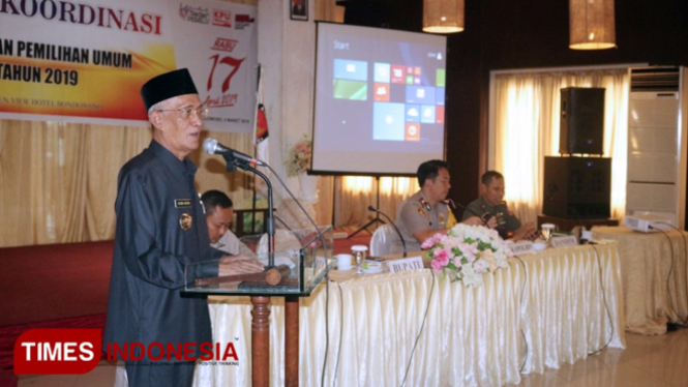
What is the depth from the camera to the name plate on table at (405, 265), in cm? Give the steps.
Opposite edges: (387, 267), (423, 262)
Physical span across the line of sight ≈ 18.7 cm
Span in the image = √((423 − 387)² + (267 − 262)²) = 36 px
Focal length ≈ 720 px
Depth = focal length × physical span / span in the image = 720 × 18.7 / 36 = 374.0 cm
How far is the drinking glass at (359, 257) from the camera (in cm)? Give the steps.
Opposite edges: (363, 244), (358, 273)
Physical span across the line of sight ≈ 15.8 cm
Span in the image = √((363 − 358)² + (273 − 244)²) = 29 px
Depth = focal length × physical span / span in the image = 720 × 15.8 / 29 = 392.3 cm
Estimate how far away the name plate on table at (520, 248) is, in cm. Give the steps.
Opposite edges: (509, 248), (533, 246)
Physical span across the line of sight ≈ 15.5 cm
Span in the image = √((533 − 509)² + (248 − 246)²) = 24 px
Depth = focal length × physical span / span in the image = 720 × 15.5 / 24 = 465.0 cm
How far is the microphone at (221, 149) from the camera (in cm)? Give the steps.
Opposite edges: (203, 147), (265, 163)
Physical span across the line of sight ≈ 19.0 cm
Span in the image = √((265 − 203)² + (163 − 147)²) = 64 px
Depth = focal length × physical span / span in the image = 720 × 19.0 / 64 = 213.8 cm
